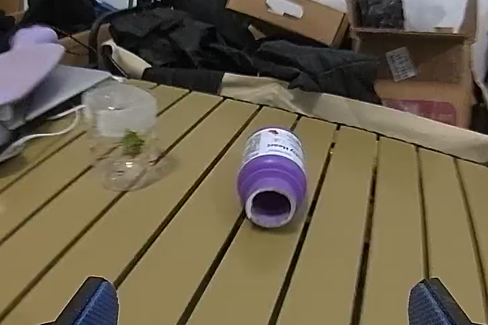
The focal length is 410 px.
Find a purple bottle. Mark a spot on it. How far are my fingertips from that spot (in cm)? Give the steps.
Where the fingertips would meet: pixel (268, 277), depth ≈ 12.9 cm
Purple bottle: pixel (270, 176), depth ≈ 34.5 cm
Ahead = object depth − fingertip depth = 34.5 − 12.9 = 21.6 cm
Right of the fingertips ≈ 0.3 cm
Down from the fingertips ≈ -2.6 cm
Straight-line distance = √(ahead² + right² + down²) = √(21.6² + 0.3² + (-2.6)²) = 21.8 cm
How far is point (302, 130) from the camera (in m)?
0.57
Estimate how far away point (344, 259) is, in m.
0.35
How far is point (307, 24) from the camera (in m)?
0.71
